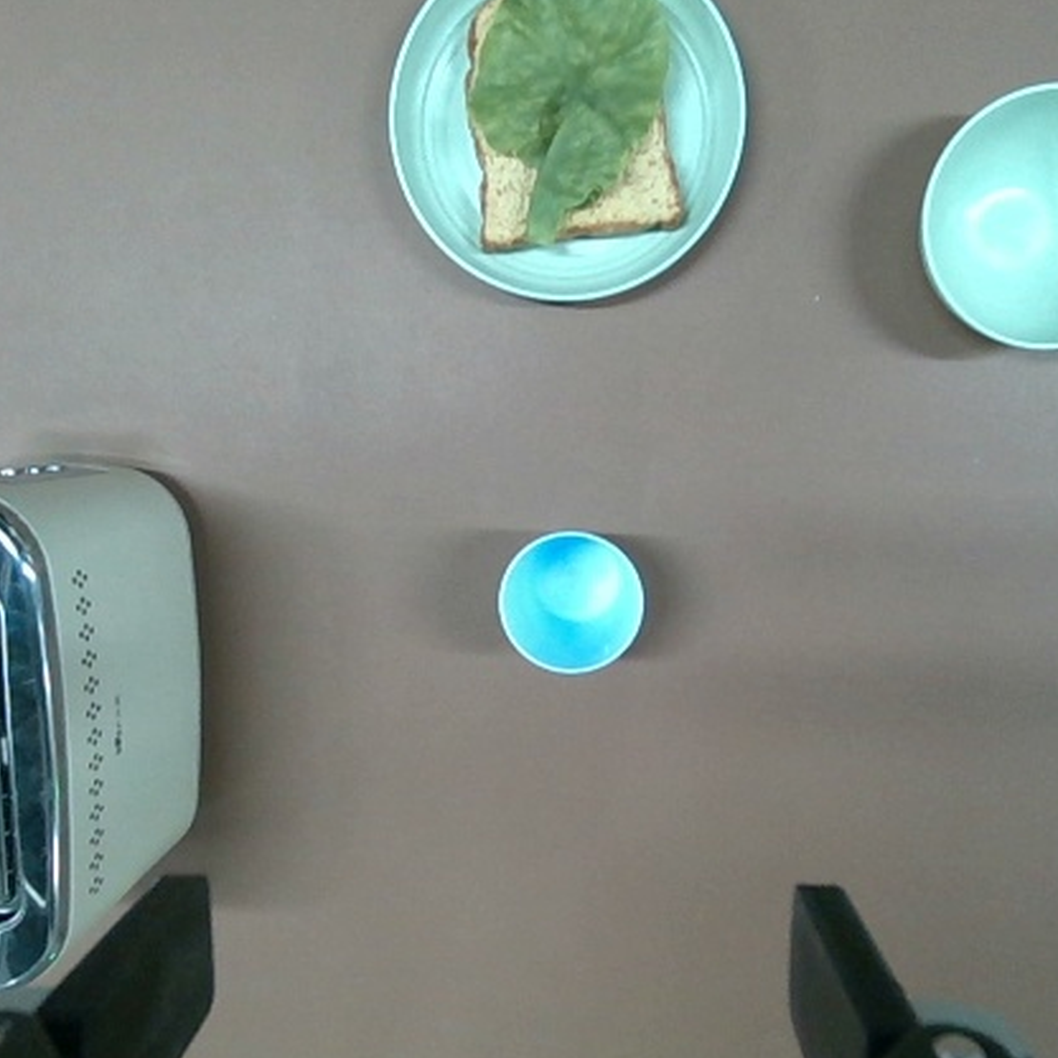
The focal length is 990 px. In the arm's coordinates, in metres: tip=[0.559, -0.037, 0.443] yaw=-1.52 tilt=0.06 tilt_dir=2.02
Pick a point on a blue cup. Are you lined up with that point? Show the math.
Blue cup: pixel (570, 591)
Where the gripper would land: (587, 587)
Error right in the image ≈ -0.010 m
Error up in the image ≈ -0.002 m
Image right, in the arm's axes = (cos(yaw), sin(yaw)) = (cos(-1.52), sin(-1.52)) = (0.051, -0.999)
Image up, in the arm's axes = (-sin(yaw), cos(yaw)) = (0.999, 0.051)
Move = error right * image right + error up * image up = -0.010 * (0.051, -0.999) + (-0.002) * (0.999, 0.051) = (-0.003, 0.010) m
Goal = tip + move = (0.559, -0.037) + (-0.003, 0.010) = (0.556, -0.027) m
Length of the move = sqrt((-0.003)^2 + 0.010^2) = 0.010 m
Lined up (within 0.02 m)? 0.010 < 0.02, so yes
